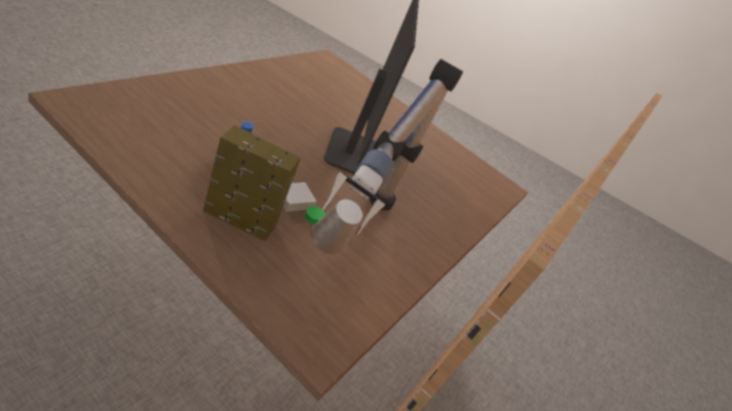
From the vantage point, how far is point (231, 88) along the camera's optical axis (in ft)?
5.076

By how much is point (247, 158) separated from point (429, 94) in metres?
0.442

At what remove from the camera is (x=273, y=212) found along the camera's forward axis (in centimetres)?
106.4

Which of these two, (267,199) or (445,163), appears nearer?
(267,199)

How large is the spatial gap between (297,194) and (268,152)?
0.243m

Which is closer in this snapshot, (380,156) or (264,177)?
(264,177)

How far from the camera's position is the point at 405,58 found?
1.066 m

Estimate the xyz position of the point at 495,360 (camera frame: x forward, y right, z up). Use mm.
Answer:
(2239, 586, -703)

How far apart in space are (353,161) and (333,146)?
8.3cm

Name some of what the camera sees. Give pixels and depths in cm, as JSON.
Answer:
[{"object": "cup", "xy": [336, 227], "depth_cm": 94.7}, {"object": "box", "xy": [299, 198], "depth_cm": 123.0}, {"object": "monitor", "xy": [340, 135], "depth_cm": 155.9}]

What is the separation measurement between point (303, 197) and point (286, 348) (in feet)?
1.383

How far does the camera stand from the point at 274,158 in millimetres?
1004

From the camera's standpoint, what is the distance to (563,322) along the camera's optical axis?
261.4cm

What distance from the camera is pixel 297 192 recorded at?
124.5 centimetres

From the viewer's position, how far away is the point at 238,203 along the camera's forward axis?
3.528 ft

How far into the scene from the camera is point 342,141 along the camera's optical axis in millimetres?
1536

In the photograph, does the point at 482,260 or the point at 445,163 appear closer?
the point at 445,163

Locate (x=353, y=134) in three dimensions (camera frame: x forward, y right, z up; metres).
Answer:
(1.457, -0.038, 0.213)
